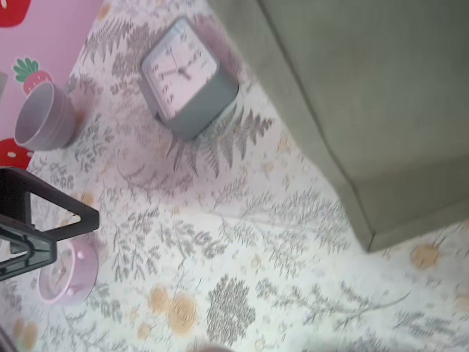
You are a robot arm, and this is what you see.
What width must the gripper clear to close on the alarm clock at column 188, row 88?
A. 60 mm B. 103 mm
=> B. 103 mm
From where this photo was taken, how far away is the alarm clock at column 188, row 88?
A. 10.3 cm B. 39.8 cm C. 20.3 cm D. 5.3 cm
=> B. 39.8 cm
